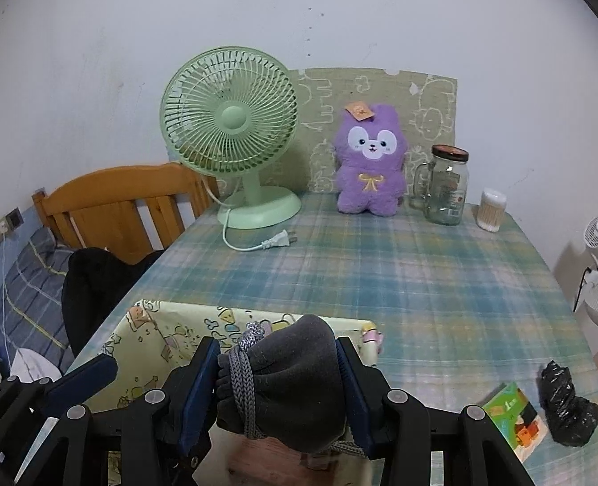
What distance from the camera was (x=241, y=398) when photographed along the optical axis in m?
0.086

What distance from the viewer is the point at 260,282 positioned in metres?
0.373

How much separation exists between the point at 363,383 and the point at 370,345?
8.2cm

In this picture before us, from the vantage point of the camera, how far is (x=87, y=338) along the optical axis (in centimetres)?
55.6

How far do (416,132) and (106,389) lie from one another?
63.9cm

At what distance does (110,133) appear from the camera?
0.619 meters

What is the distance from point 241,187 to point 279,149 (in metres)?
0.202

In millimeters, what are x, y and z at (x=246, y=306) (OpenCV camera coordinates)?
(-65, 79, 334)

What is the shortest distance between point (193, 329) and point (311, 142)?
484 mm

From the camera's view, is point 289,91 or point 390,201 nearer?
point 289,91

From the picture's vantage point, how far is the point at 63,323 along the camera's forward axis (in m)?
0.574

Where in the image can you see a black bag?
[567, 405]

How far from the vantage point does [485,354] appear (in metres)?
0.237

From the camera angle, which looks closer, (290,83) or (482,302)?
(482,302)

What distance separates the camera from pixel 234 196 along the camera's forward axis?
595mm

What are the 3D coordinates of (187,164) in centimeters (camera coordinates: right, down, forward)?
(-17.6, -13.1, 40.6)

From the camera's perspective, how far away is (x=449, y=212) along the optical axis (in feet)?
1.508

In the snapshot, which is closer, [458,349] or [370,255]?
[458,349]
